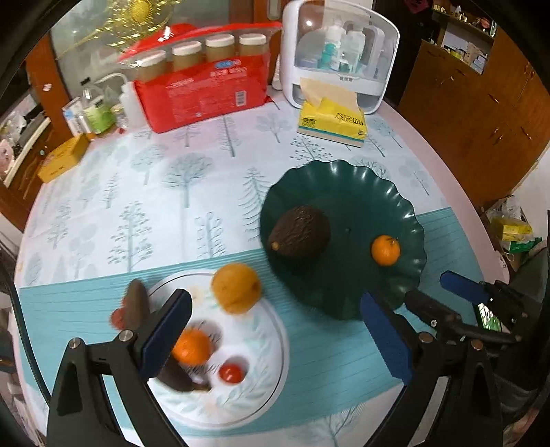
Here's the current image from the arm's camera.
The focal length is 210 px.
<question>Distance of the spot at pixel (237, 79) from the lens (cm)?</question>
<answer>Estimated at 34.3 centimeters.</answer>
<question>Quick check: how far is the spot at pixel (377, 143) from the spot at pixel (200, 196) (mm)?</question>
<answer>My estimate is 378 millimeters.</answer>
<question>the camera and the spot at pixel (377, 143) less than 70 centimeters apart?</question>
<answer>Yes.</answer>
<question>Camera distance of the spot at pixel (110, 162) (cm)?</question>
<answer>Looks like 35.0 centimeters.</answer>
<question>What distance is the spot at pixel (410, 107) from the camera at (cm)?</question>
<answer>Close to 145.2 centimeters.</answer>
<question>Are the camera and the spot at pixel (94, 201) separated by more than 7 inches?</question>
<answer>Yes.</answer>
